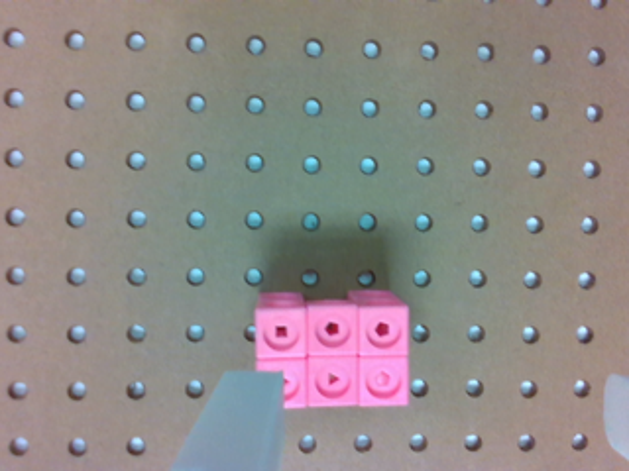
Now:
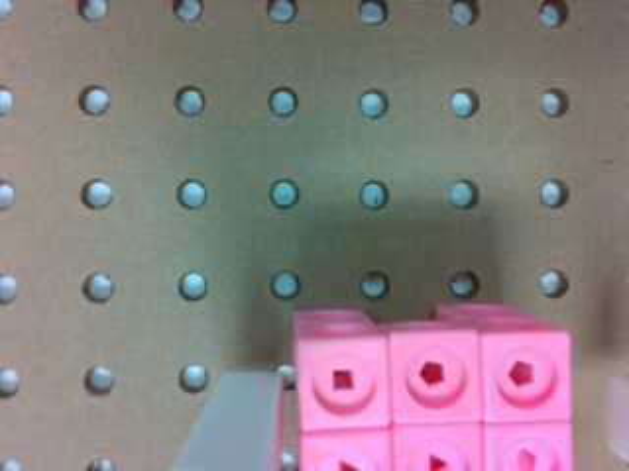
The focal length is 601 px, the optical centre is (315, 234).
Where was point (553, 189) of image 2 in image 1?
[423, 219]
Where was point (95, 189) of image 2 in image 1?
[135, 215]
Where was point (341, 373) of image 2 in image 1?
[280, 328]
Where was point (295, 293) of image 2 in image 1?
[260, 282]
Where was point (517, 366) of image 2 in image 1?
[380, 325]
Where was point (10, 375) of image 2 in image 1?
[80, 329]
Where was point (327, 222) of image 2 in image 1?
[280, 238]
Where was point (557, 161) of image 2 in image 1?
[425, 203]
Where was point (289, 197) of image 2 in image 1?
[257, 221]
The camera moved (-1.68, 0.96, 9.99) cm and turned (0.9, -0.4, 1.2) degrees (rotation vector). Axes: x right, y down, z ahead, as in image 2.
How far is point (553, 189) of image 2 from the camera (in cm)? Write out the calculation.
In image 1: (423, 219)
Lens distortion: small
With the camera's turn undone = (423, 219) rotated by (-0.9, 0.4, -1.2) degrees = (427, 226)
Disparity in x = 427 - 553 = -126 px
Pixels from centre = 427 - 315 = 112 px
Depth = (focal length · move right - pixels from centre · move ahead) / disparity = (601 · (-1.68) - 112 · 9.99) / (-126) = (-1009.68 - 1118.88) / (-126) = -2128.56 / (-126) = 16.9 cm
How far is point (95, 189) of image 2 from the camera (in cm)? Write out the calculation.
In image 1: (135, 215)
Lens distortion: small
With the camera's turn undone = (135, 215) rotated by (-0.9, 0.4, -1.2) degrees = (139, 228)
Disparity in x = 139 - 95 = 44 px
Pixels from centre = 139 - 315 = -176 px
Depth = (focal length · move right - pixels from centre · move ahead) / disparity = (601 · (-1.68) - (-176) · 9.99) / 44 = (-1009.68 - (-1758.24)) / 44 = 748.56 / 44 = 17.0 cm
